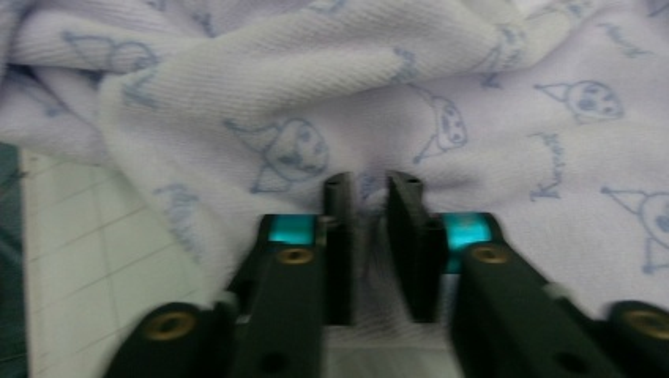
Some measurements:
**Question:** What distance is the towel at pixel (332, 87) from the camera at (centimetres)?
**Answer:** Approx. 9.7 centimetres.

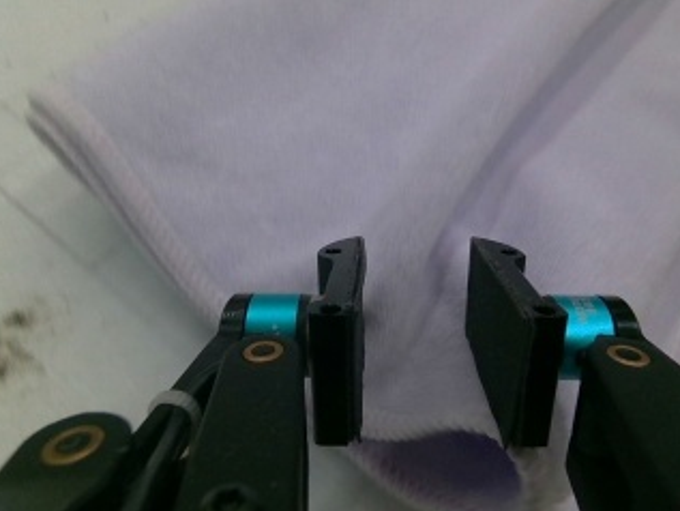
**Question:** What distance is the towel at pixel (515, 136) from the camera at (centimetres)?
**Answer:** Approx. 16.0 centimetres.

